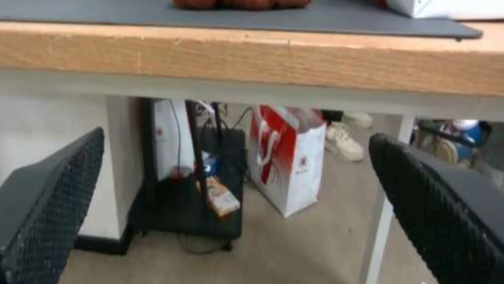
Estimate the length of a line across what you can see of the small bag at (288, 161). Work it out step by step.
Real size ≈ 34.8 cm
Opposite edges: (248, 158), (322, 165)
Size in the image = sqrt((322 - 248)^2 + (165 - 158)^2) = 74 px
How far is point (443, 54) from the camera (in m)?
0.20
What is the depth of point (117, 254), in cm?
121.3
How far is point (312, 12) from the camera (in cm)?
28.6
